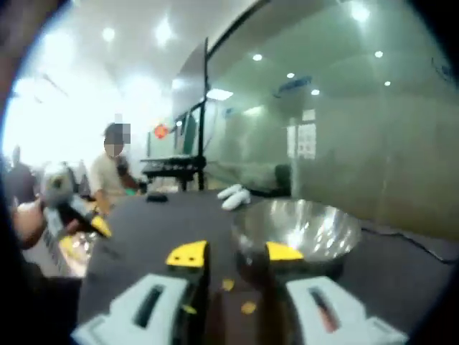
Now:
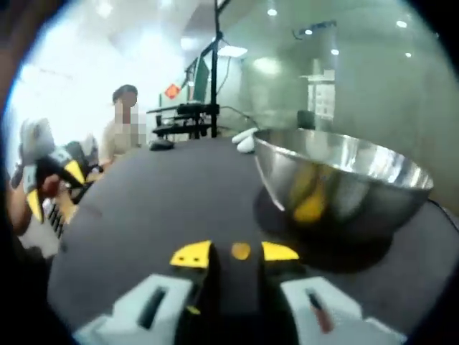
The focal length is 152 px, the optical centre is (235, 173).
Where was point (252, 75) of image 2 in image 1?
[237, 125]
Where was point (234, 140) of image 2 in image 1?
[219, 196]
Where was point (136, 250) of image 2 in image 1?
hidden
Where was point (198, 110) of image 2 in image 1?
[186, 162]
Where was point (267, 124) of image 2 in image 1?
[249, 175]
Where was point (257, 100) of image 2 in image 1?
[240, 152]
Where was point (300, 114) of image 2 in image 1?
[278, 170]
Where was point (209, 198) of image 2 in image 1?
hidden
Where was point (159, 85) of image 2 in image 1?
[147, 121]
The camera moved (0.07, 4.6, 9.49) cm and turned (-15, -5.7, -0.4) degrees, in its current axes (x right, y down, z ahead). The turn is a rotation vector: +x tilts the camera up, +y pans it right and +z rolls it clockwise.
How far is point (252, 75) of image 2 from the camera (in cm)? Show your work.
Same point in image 1: (237, 125)
Lens distortion: too large to triangulate
Depth ≈ 80.7 cm
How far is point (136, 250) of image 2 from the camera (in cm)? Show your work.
Same point in image 1: hidden, so can't triangulate
Depth ≈ 10.6 cm
